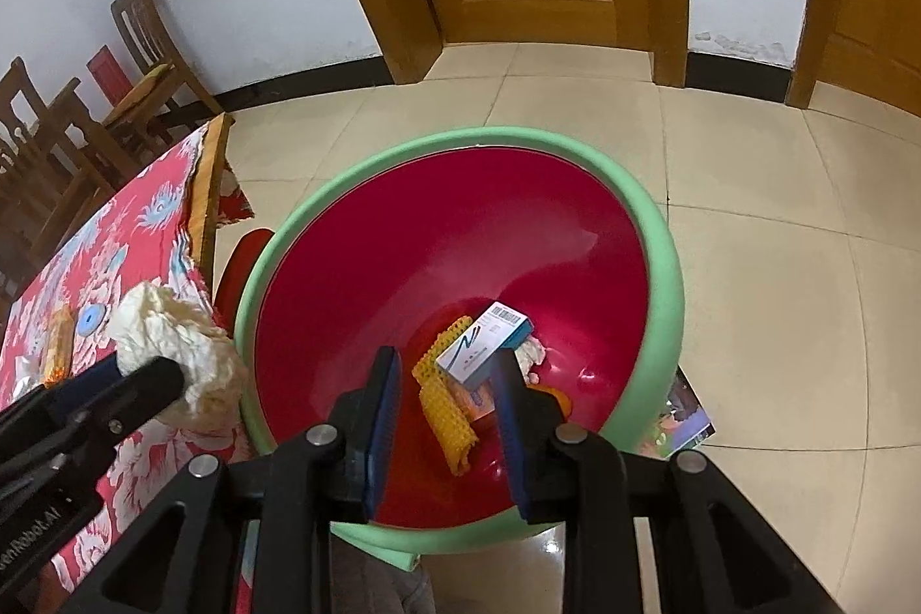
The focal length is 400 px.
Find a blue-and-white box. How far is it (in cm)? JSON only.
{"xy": [484, 340], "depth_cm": 37.0}
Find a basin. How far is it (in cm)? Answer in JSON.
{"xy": [666, 242], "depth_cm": 14.4}
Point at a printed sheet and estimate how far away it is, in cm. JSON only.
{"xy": [686, 412], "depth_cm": 32.7}
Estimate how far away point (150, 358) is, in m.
0.121
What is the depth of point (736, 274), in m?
0.638
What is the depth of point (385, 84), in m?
1.367
